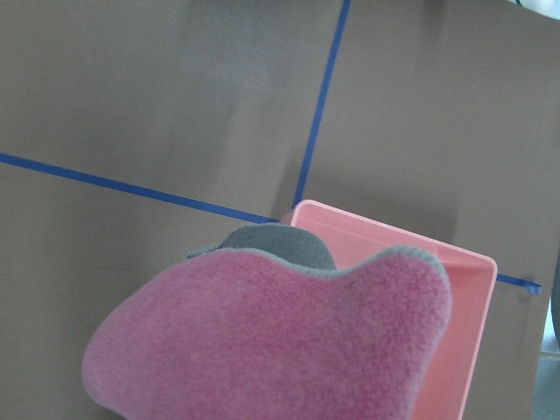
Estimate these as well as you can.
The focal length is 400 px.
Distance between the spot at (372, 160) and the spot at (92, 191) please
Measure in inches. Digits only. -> 13.6
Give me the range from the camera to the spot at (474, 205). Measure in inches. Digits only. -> 22.2
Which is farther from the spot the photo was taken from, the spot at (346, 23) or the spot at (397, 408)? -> spot at (346, 23)
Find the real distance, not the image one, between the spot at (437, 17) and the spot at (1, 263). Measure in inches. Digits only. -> 24.8
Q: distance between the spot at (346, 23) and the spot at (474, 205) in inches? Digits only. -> 12.0
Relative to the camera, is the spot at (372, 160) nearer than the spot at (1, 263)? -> no
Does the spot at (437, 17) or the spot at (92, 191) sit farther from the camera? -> spot at (437, 17)
